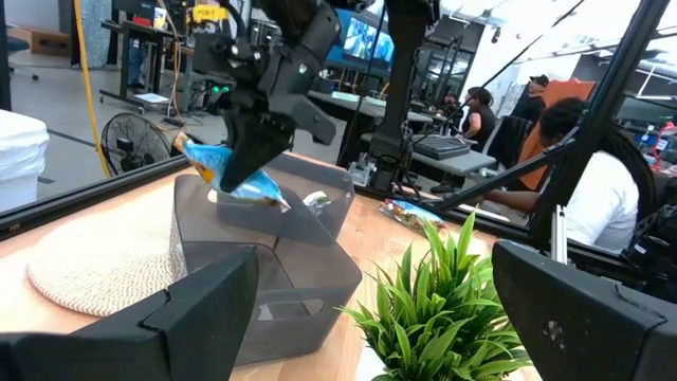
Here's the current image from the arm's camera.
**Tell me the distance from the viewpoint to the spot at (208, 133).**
4.11m

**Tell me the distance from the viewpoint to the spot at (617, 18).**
3.69m

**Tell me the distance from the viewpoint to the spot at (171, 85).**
4.75m

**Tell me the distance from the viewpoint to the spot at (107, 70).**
5.03m

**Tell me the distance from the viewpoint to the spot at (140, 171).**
0.54m

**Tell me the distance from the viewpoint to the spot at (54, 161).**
2.46m

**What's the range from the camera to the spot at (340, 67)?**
1.32m

